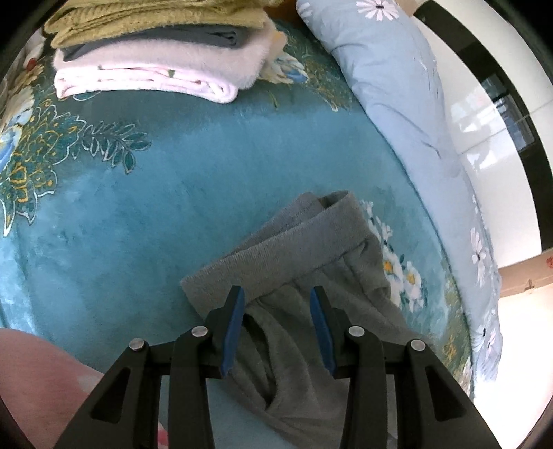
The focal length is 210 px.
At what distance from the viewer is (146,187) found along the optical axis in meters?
0.17

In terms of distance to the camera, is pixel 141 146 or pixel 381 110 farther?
pixel 381 110

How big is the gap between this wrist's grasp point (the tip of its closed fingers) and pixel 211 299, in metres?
0.06

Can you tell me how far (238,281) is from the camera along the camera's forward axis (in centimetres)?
17.1

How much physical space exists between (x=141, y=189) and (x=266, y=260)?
0.14 m

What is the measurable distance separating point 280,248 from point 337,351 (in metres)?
0.12

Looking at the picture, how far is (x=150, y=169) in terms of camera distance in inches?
6.97

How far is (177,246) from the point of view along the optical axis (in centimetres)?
17.2

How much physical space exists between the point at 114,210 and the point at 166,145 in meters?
0.09

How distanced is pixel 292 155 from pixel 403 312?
303 mm

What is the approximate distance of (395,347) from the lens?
68 millimetres

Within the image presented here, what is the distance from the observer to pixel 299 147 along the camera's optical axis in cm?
28.1

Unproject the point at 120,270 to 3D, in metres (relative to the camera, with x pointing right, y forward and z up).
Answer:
(-0.130, 0.142, -0.029)

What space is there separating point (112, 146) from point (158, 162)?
0.06m

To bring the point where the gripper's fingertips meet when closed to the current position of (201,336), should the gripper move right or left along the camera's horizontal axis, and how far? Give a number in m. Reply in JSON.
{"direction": "left", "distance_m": 0.028}

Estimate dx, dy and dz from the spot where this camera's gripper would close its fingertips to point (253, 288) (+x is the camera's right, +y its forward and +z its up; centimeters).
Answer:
(-1.8, 4.4, -0.9)

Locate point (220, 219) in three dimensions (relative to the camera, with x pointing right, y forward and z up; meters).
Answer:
(-0.053, 0.199, 0.016)

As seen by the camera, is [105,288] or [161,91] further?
[161,91]

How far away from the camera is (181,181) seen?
0.19 m

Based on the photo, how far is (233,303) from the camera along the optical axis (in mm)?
96

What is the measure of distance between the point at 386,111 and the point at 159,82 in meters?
0.50

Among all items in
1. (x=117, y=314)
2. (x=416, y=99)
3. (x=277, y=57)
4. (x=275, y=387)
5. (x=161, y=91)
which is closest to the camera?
(x=117, y=314)

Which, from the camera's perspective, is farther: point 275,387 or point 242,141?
point 242,141

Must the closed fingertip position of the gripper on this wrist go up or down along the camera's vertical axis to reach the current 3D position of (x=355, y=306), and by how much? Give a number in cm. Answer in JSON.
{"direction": "down", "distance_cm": 3.6}

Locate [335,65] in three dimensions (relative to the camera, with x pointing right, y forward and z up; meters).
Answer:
(0.188, 0.485, 0.541)

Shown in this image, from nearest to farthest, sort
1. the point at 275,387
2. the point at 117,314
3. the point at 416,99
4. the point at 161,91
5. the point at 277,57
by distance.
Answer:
1. the point at 117,314
2. the point at 275,387
3. the point at 161,91
4. the point at 277,57
5. the point at 416,99

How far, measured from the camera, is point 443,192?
436mm
